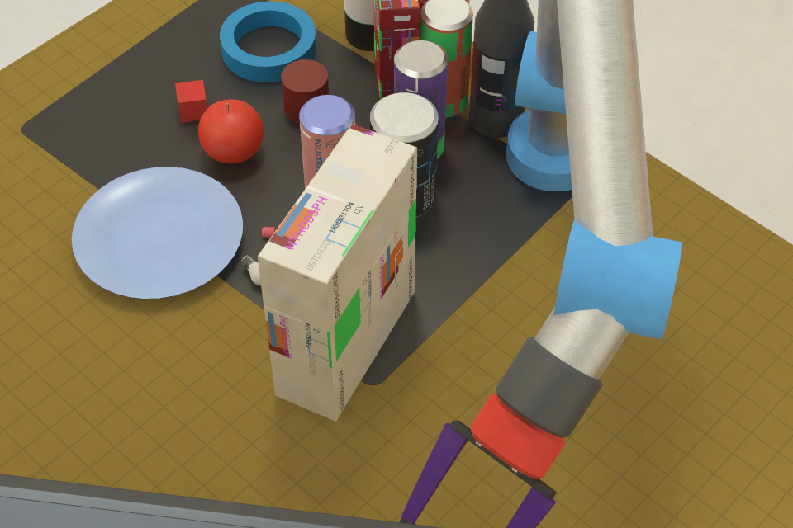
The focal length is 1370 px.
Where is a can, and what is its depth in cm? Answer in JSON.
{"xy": [455, 41], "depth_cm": 138.9}
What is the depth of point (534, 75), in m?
1.318
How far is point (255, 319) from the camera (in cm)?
131.7
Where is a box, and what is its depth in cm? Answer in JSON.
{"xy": [340, 271], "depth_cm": 110.1}
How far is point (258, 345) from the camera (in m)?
1.298
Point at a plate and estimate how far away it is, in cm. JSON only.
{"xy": [157, 233], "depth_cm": 137.7}
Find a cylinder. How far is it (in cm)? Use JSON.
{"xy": [302, 85], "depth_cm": 144.4}
